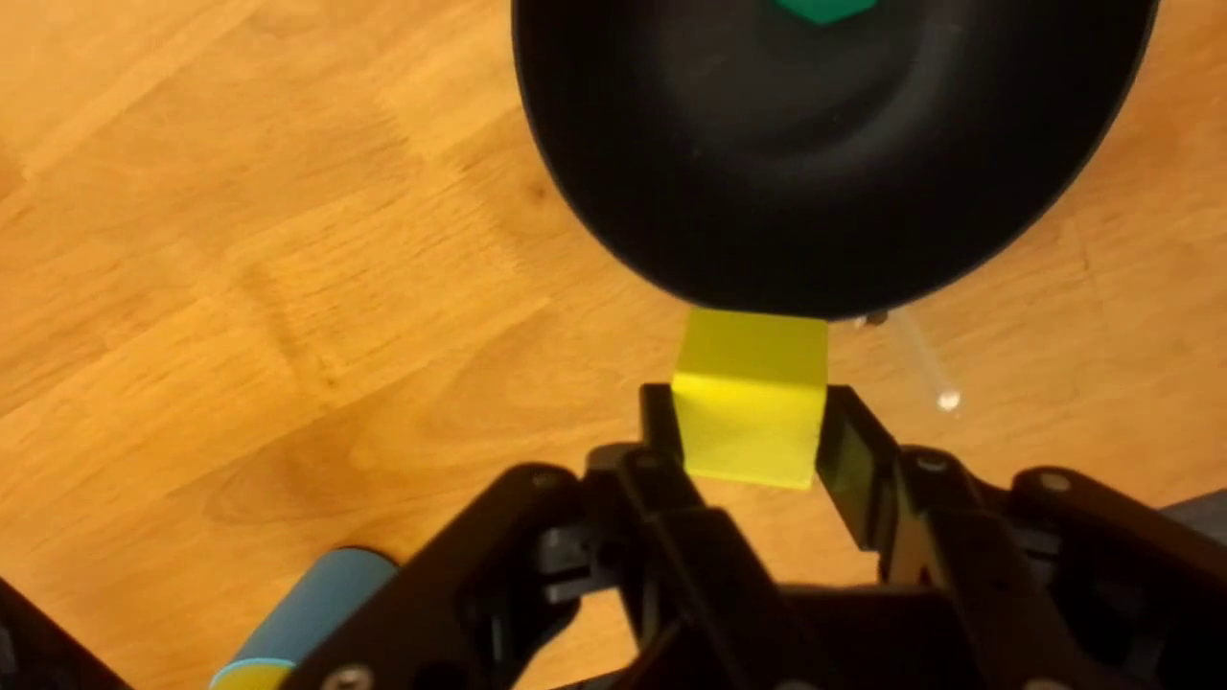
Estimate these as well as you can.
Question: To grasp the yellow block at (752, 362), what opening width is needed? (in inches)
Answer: about 1.3 inches

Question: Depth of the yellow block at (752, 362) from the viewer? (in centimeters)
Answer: about 16.1 centimeters

